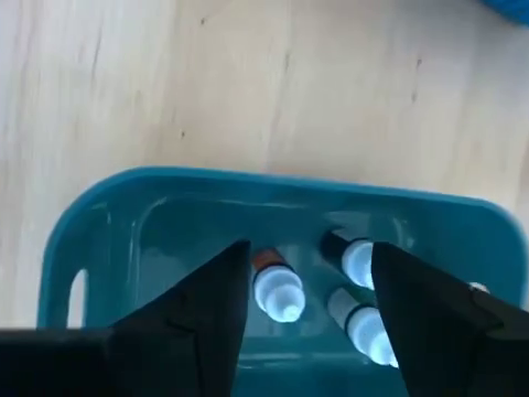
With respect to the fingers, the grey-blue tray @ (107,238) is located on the left.
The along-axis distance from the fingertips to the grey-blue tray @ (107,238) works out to 0.9 inches.
